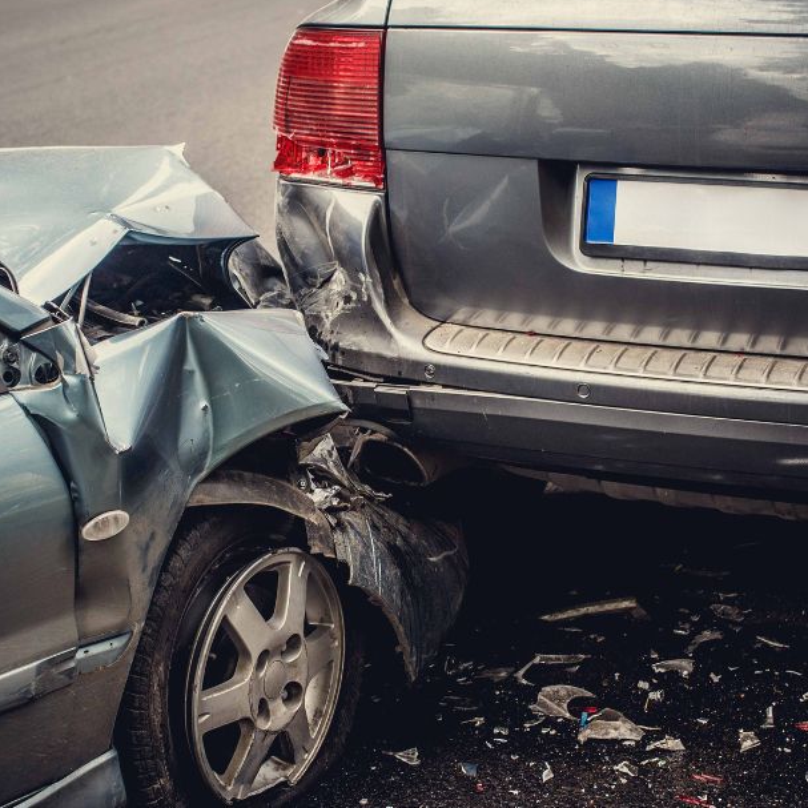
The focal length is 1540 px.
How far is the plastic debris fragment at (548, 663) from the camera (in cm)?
349.4
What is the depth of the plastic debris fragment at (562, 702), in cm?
334.4
